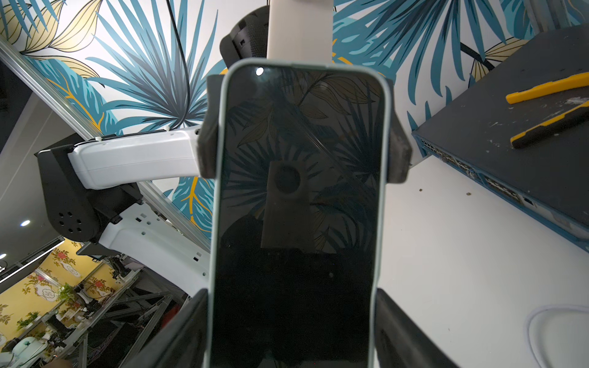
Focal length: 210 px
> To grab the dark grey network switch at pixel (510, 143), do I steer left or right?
Pretty sure it's right.
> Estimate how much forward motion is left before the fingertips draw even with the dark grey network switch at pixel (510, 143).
234 mm along the approach axis.
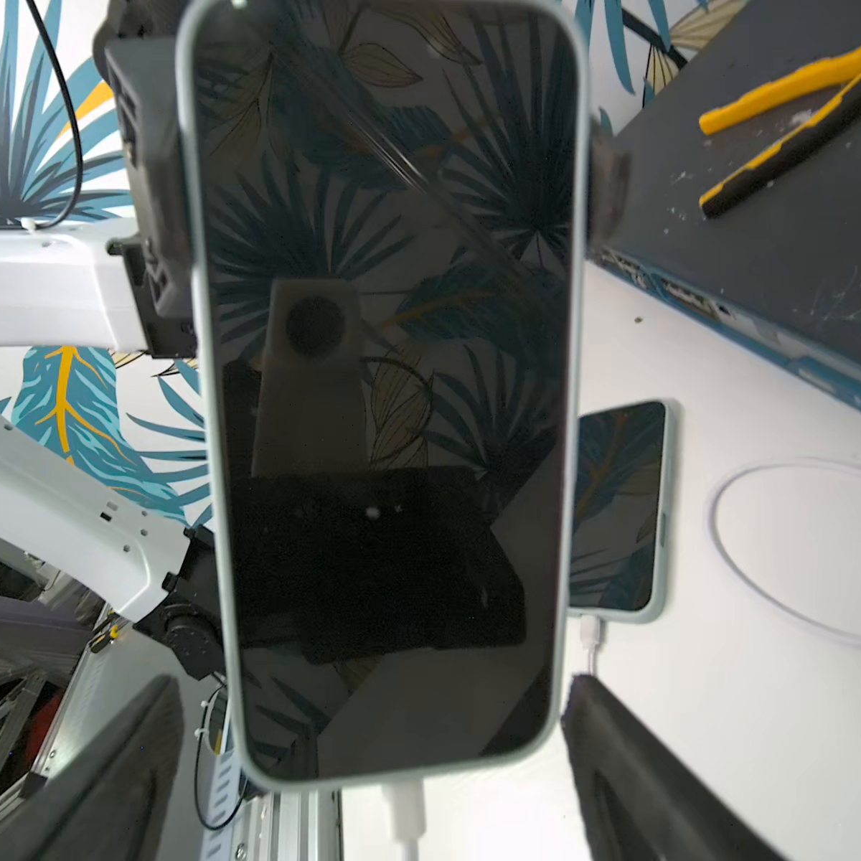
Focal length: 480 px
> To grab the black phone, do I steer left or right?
Pretty sure it's right.
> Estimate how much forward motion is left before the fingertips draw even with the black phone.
199 mm along the approach axis.
